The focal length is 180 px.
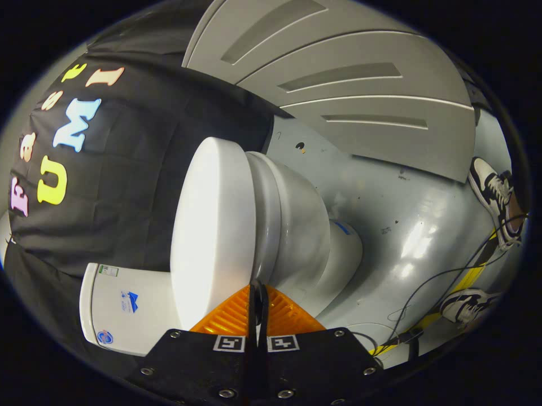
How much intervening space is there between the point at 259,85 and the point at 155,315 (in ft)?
2.187

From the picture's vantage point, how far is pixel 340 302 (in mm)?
492

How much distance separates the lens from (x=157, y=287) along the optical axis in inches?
15.51

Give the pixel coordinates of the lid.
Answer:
(212, 230)

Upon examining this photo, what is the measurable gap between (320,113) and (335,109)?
0.170ft

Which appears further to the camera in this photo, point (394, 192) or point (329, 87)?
point (394, 192)

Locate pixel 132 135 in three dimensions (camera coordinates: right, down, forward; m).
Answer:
(-0.789, -0.456, 0.749)

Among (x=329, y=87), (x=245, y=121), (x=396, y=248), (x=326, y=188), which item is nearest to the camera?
(x=329, y=87)

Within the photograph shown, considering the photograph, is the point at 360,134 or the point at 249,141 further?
the point at 249,141

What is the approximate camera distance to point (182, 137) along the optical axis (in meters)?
0.932

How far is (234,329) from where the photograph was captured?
0.262 feet

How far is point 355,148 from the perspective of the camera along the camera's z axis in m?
0.471

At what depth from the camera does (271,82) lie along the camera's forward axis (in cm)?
27.6

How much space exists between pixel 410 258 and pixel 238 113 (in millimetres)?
1289

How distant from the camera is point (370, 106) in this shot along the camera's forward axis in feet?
0.737

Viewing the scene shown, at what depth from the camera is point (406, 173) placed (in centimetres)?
42.4

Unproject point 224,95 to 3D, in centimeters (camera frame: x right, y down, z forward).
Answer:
(-29.9, -83.8, 99.4)

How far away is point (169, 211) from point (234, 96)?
982 millimetres
